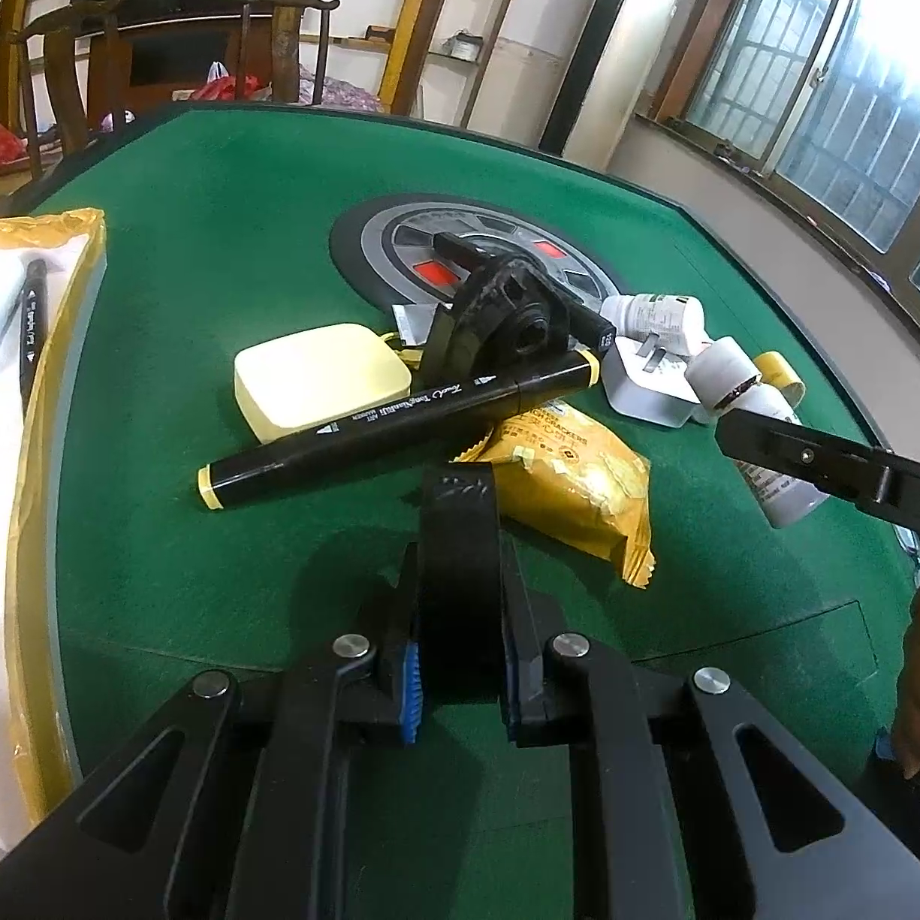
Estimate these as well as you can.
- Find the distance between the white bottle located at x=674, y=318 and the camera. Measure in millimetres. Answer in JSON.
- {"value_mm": 231}
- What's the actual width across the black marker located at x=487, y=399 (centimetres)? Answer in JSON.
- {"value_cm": 1.5}
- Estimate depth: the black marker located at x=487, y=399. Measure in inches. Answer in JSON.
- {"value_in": 6.4}
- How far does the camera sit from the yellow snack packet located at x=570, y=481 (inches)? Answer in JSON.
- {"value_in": 6.2}
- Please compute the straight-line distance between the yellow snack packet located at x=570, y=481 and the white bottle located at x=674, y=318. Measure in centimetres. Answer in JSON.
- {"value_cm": 13.7}
